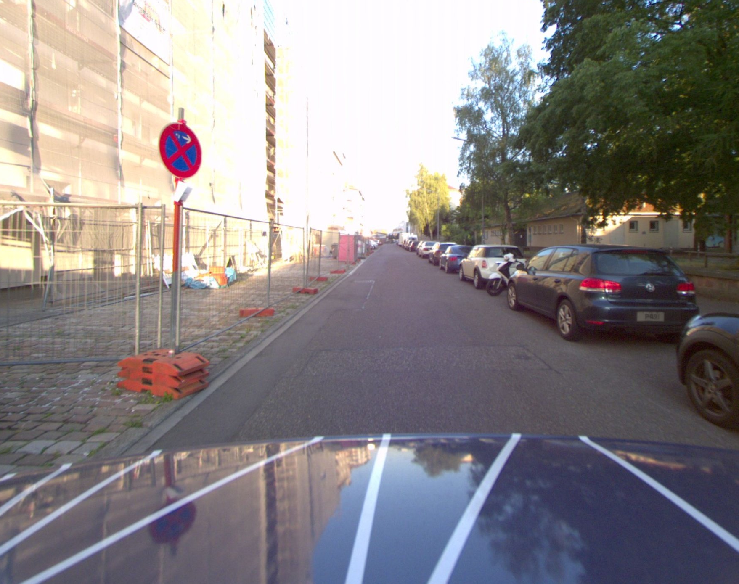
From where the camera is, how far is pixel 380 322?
806 centimetres

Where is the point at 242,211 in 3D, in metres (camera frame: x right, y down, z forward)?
(-6.25, -4.04, 19.06)

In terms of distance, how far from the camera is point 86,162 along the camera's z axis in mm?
11221

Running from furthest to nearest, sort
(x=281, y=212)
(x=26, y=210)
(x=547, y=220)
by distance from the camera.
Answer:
1. (x=547, y=220)
2. (x=281, y=212)
3. (x=26, y=210)

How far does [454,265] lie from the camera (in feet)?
56.2

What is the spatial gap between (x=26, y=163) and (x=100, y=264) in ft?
18.3

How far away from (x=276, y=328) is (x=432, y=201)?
70.5 metres

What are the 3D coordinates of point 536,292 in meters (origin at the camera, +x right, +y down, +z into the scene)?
(3.02, 0.00, 6.78)

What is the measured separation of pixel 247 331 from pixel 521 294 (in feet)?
17.3

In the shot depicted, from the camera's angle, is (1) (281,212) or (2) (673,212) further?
(1) (281,212)

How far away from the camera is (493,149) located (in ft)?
81.3

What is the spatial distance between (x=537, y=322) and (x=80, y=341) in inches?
326

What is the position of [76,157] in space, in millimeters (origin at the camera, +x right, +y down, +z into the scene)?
(-8212, -3838, 10825)

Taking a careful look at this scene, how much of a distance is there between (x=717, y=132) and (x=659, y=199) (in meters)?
4.29

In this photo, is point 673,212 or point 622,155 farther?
point 673,212

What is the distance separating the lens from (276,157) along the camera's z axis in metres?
24.6

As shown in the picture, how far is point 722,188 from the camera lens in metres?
8.81

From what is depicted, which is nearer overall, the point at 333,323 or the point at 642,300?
the point at 642,300

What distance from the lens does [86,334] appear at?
282 inches

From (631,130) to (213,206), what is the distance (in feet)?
48.8

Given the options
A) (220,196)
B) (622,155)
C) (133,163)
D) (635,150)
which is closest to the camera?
(635,150)

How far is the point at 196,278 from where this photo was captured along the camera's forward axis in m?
12.5

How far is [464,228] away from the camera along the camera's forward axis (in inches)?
2539
